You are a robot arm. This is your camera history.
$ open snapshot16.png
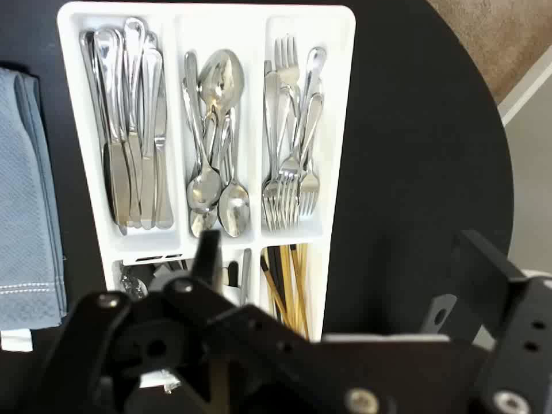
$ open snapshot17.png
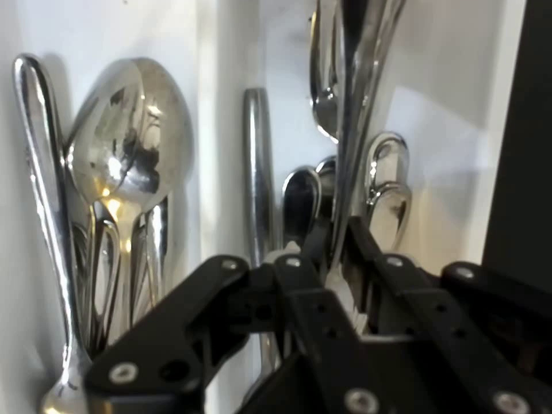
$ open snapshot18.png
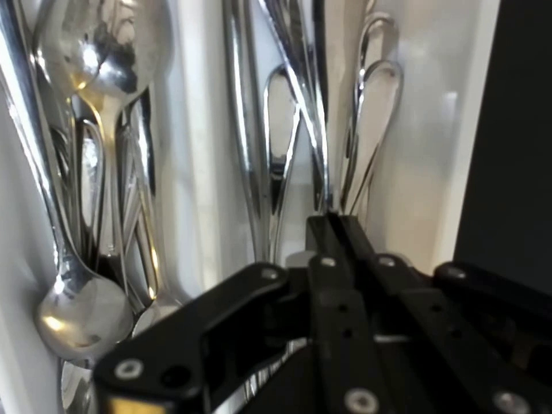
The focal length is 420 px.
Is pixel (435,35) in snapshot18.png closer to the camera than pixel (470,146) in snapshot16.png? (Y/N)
Y
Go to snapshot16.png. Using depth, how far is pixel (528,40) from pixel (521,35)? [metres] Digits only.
0.035
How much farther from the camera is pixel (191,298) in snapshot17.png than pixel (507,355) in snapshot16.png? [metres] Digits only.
0.025
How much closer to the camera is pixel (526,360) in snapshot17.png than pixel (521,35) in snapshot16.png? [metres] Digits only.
1.254
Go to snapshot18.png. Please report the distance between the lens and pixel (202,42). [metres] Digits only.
0.155
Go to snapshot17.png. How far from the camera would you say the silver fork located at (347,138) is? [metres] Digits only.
0.162
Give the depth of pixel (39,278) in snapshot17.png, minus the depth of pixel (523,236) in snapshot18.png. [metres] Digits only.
-0.038
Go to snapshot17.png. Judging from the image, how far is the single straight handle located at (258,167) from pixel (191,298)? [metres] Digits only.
0.089
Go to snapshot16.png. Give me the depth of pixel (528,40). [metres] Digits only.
1.376
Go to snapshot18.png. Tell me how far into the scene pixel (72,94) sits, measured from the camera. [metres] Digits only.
0.167
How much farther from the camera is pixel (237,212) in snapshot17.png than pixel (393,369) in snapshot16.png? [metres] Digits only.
0.088
